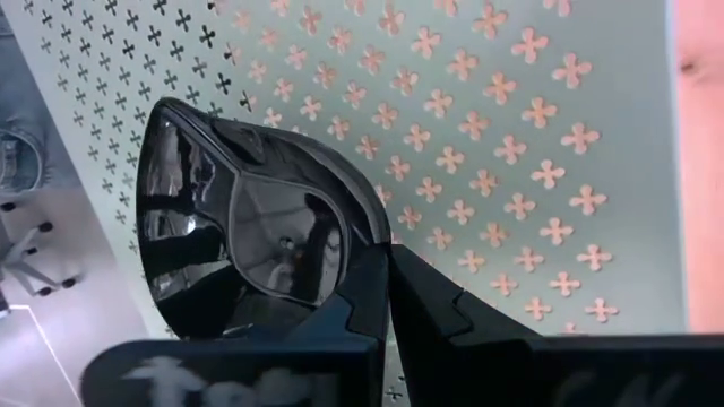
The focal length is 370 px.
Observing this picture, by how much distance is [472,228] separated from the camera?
0.108 meters

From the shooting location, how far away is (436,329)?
2.61 inches

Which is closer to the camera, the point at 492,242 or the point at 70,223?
the point at 492,242

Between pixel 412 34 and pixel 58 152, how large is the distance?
2.526 ft

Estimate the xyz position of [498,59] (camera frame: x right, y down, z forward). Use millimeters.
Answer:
(34, -35, 91)

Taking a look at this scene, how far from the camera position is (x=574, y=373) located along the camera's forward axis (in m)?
0.036

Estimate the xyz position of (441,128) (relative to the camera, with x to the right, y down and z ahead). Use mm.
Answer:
(22, -20, 102)

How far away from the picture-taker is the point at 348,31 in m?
0.104

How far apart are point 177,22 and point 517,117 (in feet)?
0.384

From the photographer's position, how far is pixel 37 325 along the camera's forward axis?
283.7 centimetres

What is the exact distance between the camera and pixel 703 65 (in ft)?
0.610

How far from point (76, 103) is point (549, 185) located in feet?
0.630

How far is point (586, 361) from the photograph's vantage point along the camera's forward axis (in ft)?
0.115

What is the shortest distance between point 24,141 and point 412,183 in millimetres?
749

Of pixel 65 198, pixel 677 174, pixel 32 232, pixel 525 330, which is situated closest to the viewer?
pixel 525 330

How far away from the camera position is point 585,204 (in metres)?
0.093

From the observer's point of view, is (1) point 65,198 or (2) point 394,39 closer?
(2) point 394,39

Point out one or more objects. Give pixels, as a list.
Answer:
- glossy black wavy-rimmed mini plate [255,227]
